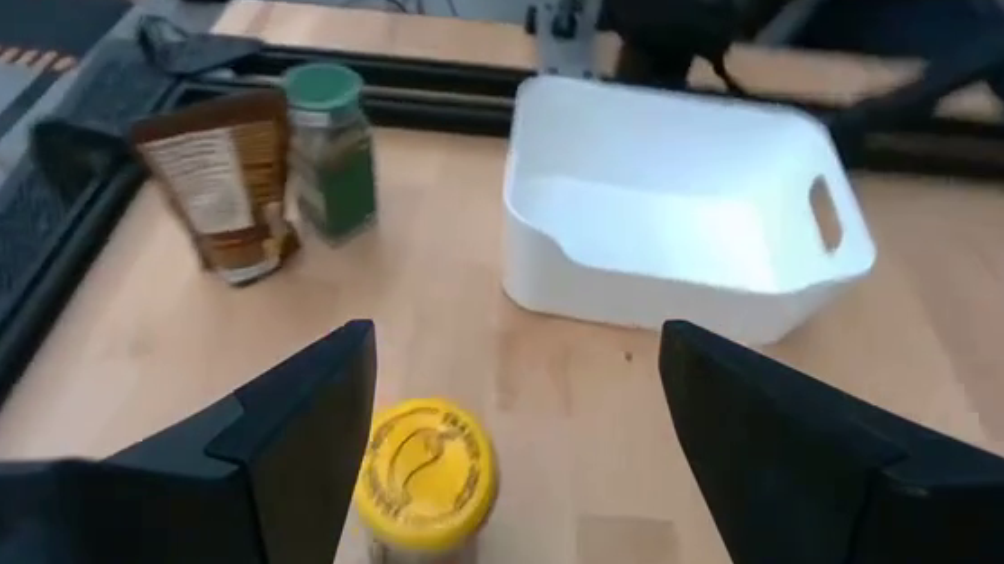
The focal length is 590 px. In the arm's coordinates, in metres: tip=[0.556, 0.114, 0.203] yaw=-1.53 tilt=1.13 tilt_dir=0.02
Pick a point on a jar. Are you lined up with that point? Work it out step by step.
Jar: at (422, 474)
Going straight down, the gripper lands at: (486, 533)
Offset right in the image ≈ -0.019 m
Offset up in the image ≈ 0.017 m
Image right, in the arm's axes = (cos(yaw), sin(yaw)) = (cos(-1.53), sin(-1.53)) = (0.041, -0.999)
Image up, in the arm's axes = (-sin(yaw), cos(yaw)) = (0.999, 0.041)
Move = offset right × image right + offset up × image up = -0.019 × (0.041, -0.999) + 0.017 × (0.999, 0.041) = (0.016, 0.020) m
New position = tip + move = (0.556, 0.114) + (0.016, 0.020) = (0.572, 0.134) m
Distance to move = √(0.016² + 0.020²) = 0.026 m
Lined up (within 0.02 m)? 0.026 ≥ 0.02, so no
